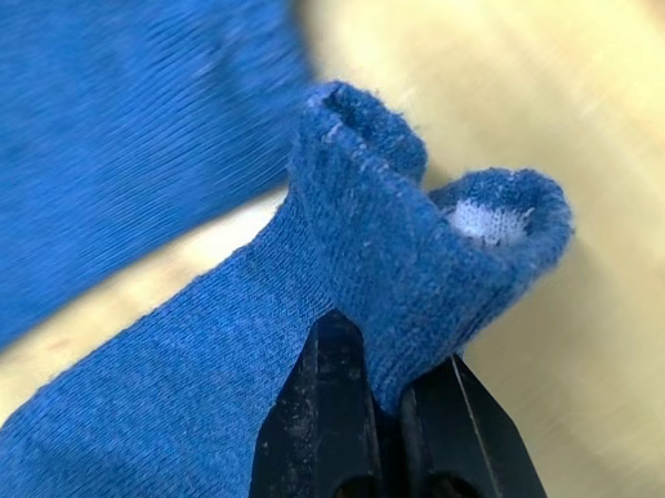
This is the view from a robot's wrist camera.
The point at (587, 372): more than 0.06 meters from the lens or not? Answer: yes
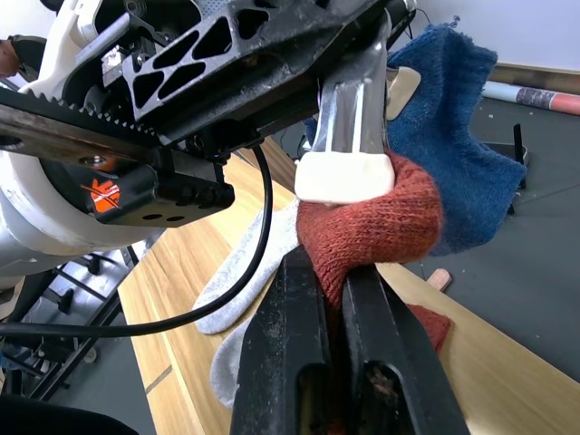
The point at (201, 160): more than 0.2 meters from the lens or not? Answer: no
